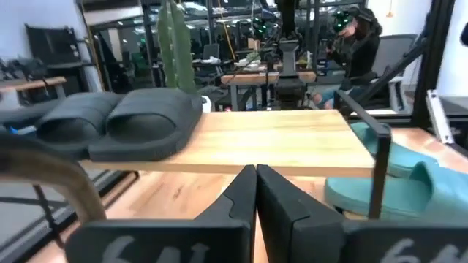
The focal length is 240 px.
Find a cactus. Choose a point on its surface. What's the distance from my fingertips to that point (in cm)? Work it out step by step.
Where the fingertips would meet: at (257, 175), depth ≈ 11.0 cm
Cactus: at (172, 29), depth ≈ 50.8 cm
Ahead = object depth - fingertip depth = 50.8 - 11.0 = 39.8 cm
Right of the fingertips ≈ -14.5 cm
Down from the fingertips ≈ -24.4 cm
Total distance = √(ahead² + right² + down²) = √(39.8² + (-14.5)² + (-24.4)²) = 48.9 cm
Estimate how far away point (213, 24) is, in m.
4.779
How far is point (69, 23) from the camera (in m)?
4.352
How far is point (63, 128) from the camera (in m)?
0.274
